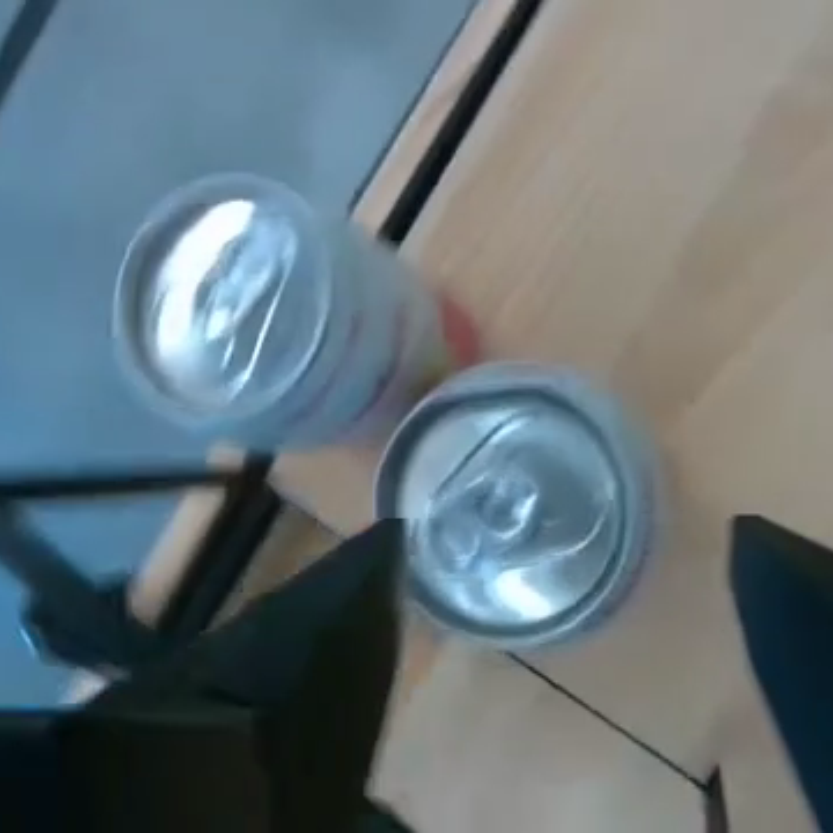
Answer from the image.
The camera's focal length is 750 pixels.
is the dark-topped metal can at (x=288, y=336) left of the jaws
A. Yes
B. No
A
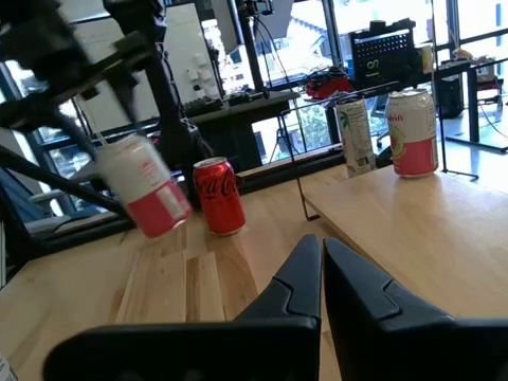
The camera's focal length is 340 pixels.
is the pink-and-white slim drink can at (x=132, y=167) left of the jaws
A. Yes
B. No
A
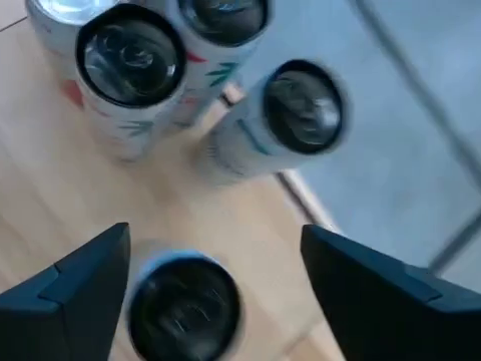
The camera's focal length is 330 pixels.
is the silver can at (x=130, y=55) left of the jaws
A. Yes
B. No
A
